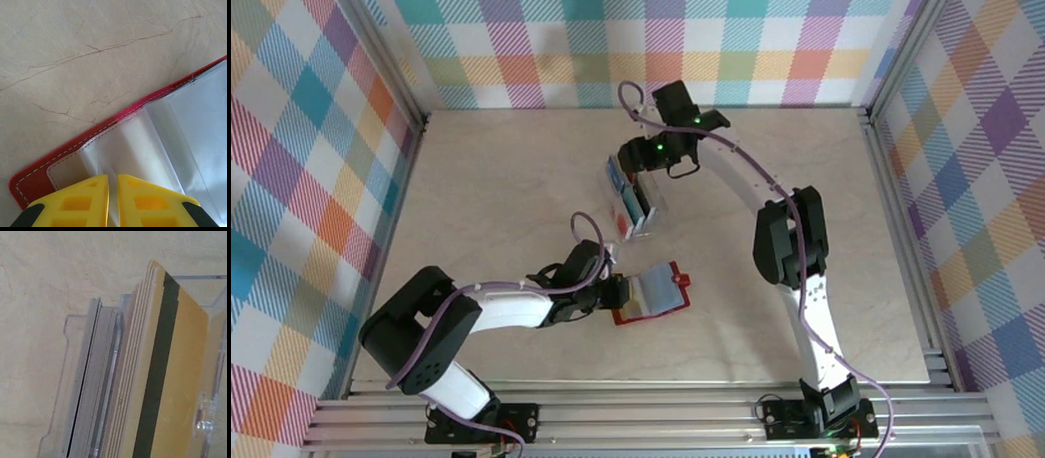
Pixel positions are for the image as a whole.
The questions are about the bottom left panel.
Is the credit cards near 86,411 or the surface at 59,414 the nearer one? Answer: The credit cards near 86,411 is closest.
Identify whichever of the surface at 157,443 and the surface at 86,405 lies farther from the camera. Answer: The surface at 86,405 is deeper.
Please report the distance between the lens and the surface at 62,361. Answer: It's about 23.3 centimeters away.
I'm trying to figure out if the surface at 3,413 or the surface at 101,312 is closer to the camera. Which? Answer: The surface at 101,312 is nearer the lens.
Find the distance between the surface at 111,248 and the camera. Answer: I'd say 24.4 centimeters.
